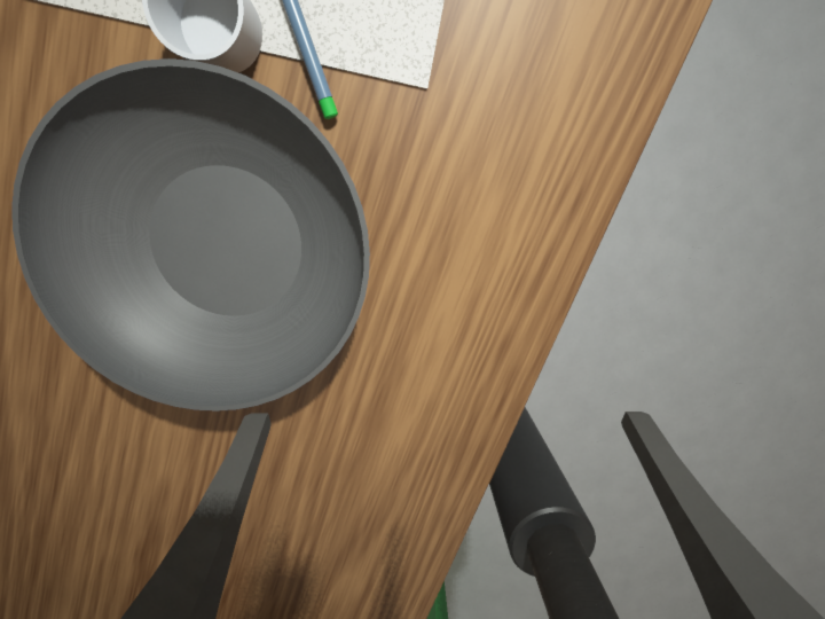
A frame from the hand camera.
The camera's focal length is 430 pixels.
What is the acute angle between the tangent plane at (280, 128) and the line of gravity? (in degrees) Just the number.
46
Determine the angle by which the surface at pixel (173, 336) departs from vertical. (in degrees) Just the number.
57
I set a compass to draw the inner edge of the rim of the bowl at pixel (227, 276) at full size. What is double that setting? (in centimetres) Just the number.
24.4
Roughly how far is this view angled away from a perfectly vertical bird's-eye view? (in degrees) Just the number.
16
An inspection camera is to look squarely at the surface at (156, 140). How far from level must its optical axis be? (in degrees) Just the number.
58
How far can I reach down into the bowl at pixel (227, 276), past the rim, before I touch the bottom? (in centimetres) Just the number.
5.7
